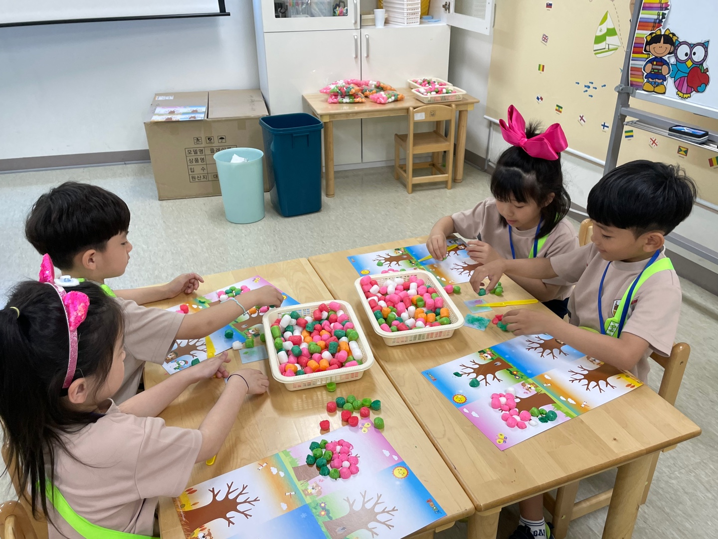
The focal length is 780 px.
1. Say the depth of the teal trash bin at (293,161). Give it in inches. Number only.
126.4
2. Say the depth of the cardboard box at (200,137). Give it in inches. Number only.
132.9
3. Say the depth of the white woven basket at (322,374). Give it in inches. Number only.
62.9
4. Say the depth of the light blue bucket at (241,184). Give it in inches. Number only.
125.5
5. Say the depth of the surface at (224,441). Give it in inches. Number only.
59.8
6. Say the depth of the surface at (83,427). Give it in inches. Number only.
56.0
